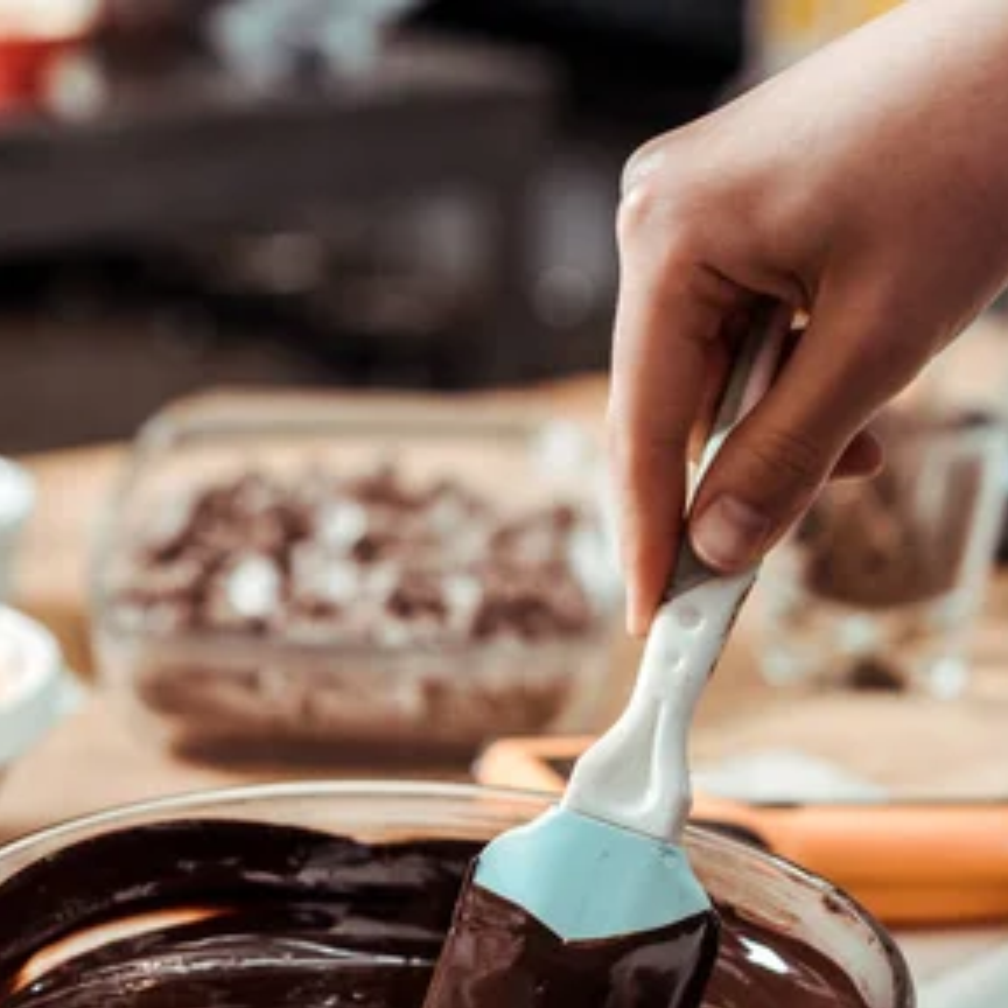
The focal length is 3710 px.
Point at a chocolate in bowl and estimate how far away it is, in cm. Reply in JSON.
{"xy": [386, 925], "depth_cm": 87.7}
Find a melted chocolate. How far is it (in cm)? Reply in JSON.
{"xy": [334, 1006], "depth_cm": 85.3}
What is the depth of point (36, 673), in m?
1.047
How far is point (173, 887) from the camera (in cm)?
87.4
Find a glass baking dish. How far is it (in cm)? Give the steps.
Pixel: (351, 579)
Opposite edges: (92, 579), (610, 572)
Apparent size = √((610 - 92)² + (579 - 572)²) = 518 px
Physical size ≈ 16.0 cm
Depth = focal length · physical size / apparent size = 3710 · 16.0 / 518 = 114.6 cm
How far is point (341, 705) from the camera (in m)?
1.099
